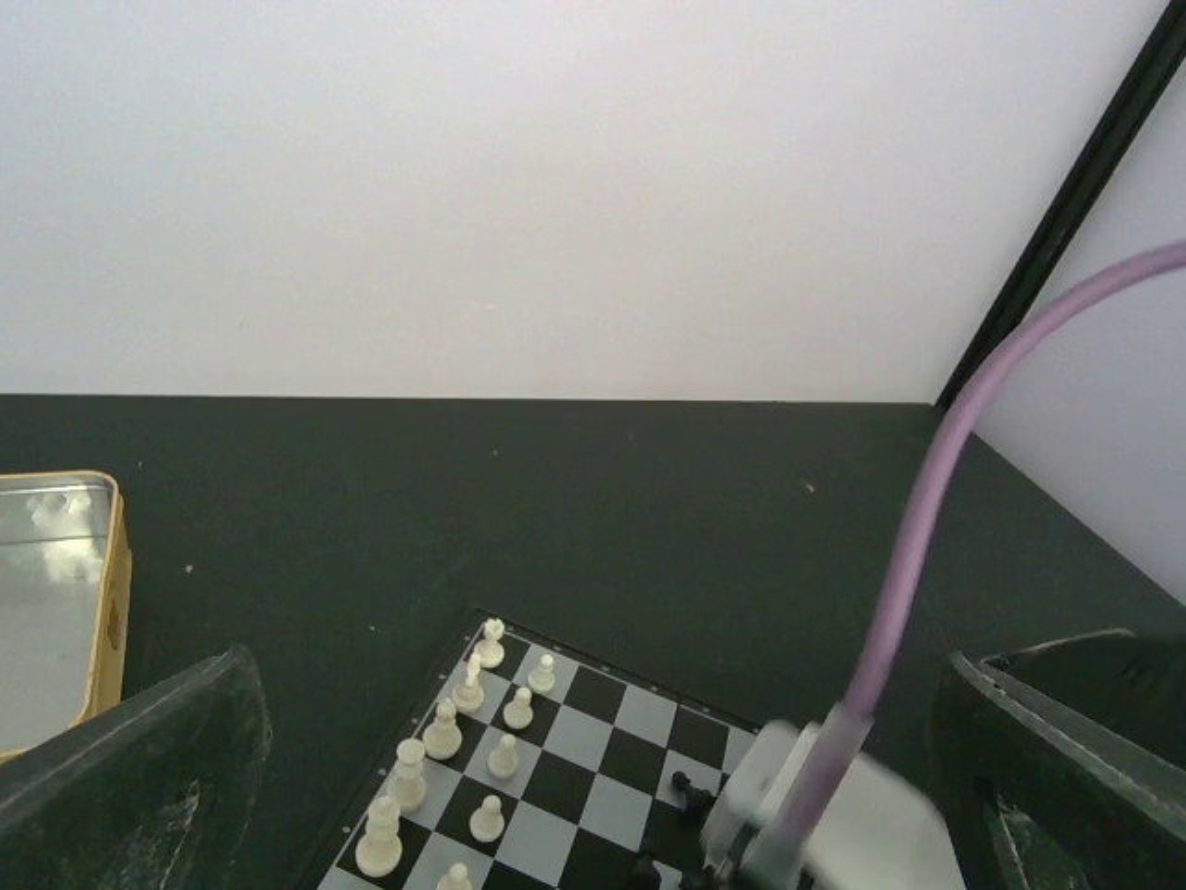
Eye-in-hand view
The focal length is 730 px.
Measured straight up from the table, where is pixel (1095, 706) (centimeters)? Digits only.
27.4
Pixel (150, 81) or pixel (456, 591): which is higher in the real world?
pixel (150, 81)
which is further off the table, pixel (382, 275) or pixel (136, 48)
pixel (136, 48)
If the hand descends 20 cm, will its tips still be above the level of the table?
Yes
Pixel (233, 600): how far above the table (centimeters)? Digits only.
0.0
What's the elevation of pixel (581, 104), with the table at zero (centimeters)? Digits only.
26.3
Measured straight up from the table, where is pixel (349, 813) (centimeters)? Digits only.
1.6
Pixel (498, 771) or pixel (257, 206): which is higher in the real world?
pixel (257, 206)
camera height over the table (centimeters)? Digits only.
36.3
